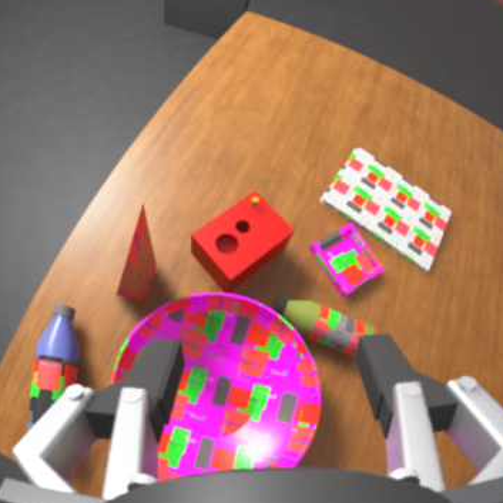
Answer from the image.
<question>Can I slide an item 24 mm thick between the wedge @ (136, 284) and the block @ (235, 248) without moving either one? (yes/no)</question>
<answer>yes</answer>
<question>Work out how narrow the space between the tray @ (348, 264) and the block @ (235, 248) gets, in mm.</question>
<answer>approximately 39 mm</answer>
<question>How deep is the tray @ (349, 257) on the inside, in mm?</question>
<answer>approximately 8 mm</answer>
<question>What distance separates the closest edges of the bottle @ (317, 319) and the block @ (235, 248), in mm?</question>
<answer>approximately 50 mm</answer>
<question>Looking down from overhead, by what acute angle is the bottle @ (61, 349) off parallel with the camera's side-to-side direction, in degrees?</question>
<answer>approximately 87 degrees</answer>
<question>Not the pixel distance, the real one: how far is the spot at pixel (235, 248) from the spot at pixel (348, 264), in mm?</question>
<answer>approximately 180 mm</answer>
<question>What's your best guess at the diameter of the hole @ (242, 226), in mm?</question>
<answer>approximately 20 mm</answer>
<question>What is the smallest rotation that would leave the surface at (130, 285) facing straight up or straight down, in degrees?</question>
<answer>approximately 90 degrees</answer>
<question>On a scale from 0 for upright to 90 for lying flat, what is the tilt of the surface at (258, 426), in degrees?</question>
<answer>approximately 63 degrees</answer>
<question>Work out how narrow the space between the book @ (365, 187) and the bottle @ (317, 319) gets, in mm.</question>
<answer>approximately 152 mm</answer>
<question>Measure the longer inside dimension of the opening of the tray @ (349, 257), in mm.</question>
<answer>approximately 75 mm</answer>
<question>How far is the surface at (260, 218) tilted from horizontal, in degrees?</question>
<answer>approximately 0 degrees</answer>
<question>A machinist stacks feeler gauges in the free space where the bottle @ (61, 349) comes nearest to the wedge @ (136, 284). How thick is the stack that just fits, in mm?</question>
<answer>approximately 62 mm</answer>
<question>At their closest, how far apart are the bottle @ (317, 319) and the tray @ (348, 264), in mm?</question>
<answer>approximately 36 mm</answer>
